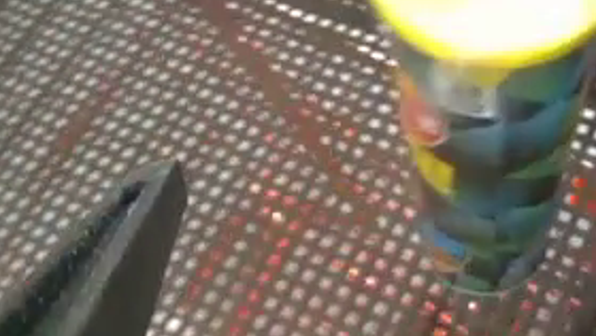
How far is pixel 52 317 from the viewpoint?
9.5 cm

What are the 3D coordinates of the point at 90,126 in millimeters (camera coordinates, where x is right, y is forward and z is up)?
(-124, 449, 24)

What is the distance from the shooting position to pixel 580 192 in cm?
35.3

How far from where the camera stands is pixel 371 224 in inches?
14.74

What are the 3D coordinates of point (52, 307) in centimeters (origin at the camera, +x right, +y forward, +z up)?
(-3.2, 9.7, -1.9)

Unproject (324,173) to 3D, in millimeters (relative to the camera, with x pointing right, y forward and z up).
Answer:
(16, 393, -4)

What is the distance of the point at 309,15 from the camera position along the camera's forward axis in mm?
428

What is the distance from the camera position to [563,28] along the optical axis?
16.5 centimetres

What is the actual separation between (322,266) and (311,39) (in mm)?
139

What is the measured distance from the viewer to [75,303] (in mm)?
95

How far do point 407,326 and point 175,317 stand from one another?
12.4 cm

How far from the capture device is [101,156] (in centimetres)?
43.9

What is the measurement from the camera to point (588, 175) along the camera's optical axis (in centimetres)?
35.6

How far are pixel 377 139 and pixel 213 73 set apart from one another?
0.114m

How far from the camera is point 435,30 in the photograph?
0.575ft
